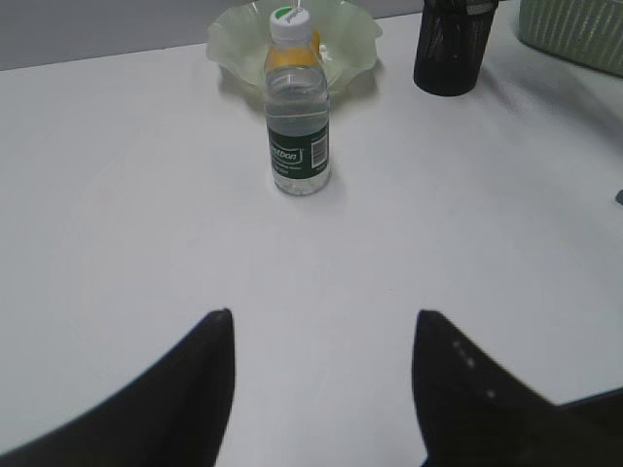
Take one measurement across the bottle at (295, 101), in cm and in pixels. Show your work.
Actual span ≈ 5.4 cm
Endpoints: (265, 101), (328, 101)
Span in the image = 328 - 265 = 63 px
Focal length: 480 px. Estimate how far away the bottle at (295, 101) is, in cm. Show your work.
Depth = focal length * actual span / span in the image = 480 * 5.4 / 63 = 41.1 cm
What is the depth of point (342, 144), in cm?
52.9
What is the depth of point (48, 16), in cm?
60.1
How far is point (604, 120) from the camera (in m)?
0.55
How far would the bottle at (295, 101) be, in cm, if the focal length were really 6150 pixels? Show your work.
Depth = focal length * actual span / span in the image = 6150 * 5.4 / 63 = 527.1 cm
